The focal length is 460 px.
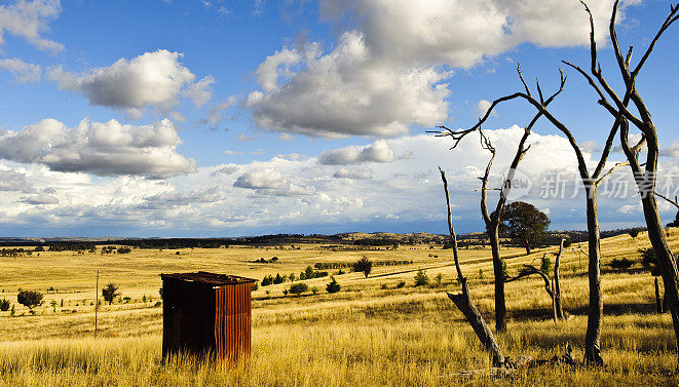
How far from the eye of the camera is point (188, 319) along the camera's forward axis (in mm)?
10929

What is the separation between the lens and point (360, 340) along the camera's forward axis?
14.3 metres

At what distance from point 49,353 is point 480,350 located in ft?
39.4

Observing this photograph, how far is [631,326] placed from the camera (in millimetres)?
15607

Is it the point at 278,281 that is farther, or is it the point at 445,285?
the point at 278,281

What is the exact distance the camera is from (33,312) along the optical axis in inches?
1706

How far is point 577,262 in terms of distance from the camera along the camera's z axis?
140 ft

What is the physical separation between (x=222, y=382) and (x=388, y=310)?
20.8 metres

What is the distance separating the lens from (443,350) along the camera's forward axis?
12.6m

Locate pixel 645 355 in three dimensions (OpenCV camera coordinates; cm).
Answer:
(665, 353, 1032)

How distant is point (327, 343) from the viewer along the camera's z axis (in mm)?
13869

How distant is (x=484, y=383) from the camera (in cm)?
859

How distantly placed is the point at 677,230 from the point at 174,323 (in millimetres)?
58718

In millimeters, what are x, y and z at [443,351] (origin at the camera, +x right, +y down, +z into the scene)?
(2769, 4253, 12472)

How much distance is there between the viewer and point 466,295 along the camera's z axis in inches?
460

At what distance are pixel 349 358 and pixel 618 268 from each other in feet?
109

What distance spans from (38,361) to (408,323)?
14.7 meters

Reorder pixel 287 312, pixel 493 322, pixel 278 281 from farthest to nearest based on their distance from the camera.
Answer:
1. pixel 278 281
2. pixel 287 312
3. pixel 493 322

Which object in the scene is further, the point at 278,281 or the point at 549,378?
the point at 278,281

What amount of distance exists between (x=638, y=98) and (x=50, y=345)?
56.7ft

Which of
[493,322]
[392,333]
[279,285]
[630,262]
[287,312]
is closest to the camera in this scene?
[392,333]

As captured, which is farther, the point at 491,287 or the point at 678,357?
the point at 491,287

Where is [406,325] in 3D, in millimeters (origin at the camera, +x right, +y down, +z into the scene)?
(2817, 5648, 19669)
